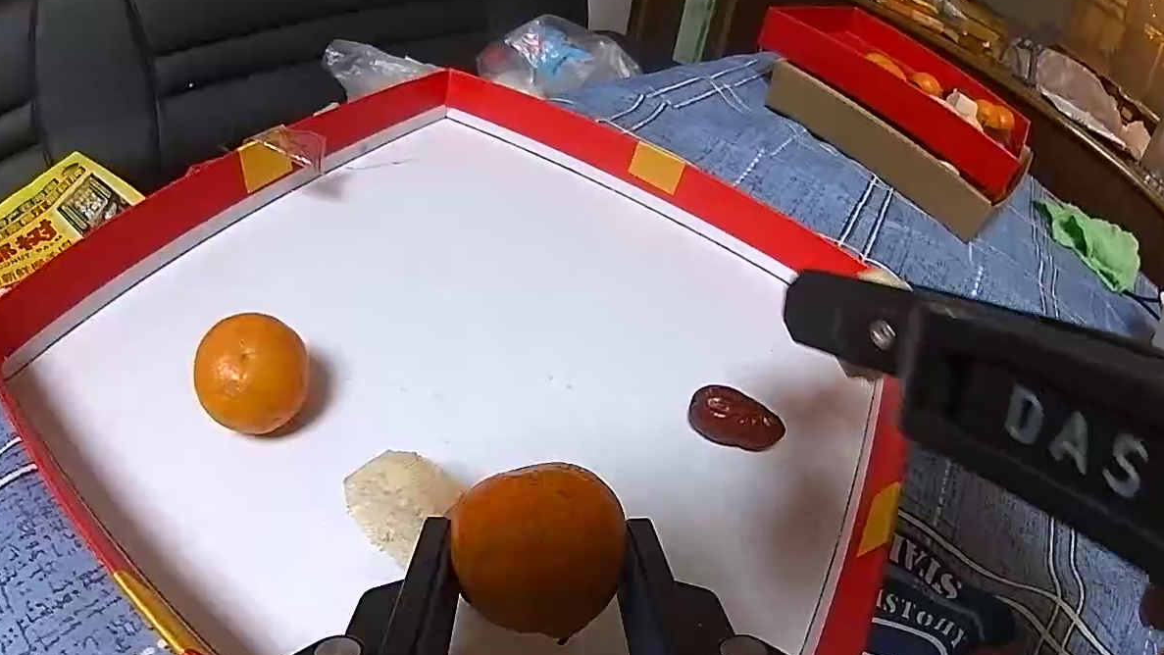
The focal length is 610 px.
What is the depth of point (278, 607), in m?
0.13
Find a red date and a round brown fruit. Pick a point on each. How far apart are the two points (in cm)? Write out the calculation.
Red date: at (726, 416), depth ~ 18.1 cm
Round brown fruit: at (534, 535), depth ~ 10.1 cm
Offset across the image ~ 6.3 cm
Depth offset = 18.1 - 10.1 = 8.0 cm
Straight-line distance = sqrt(offset across the image**2 + depth offset**2) = sqrt(6.3**2 + 8.0**2) = 10.2 cm
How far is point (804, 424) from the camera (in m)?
0.20
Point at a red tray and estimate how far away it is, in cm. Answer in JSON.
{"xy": [829, 44], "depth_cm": 37.3}
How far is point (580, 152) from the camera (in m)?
0.28
